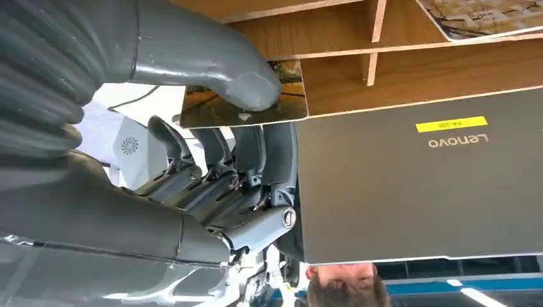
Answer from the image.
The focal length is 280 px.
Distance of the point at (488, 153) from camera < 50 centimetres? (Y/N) Y
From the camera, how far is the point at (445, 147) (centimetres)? 30.4 centimetres
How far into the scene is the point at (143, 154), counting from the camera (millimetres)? 1309 millimetres
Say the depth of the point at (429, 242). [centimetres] 25.8 centimetres
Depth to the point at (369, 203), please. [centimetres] 29.0 centimetres
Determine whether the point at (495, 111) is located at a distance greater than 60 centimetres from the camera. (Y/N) N
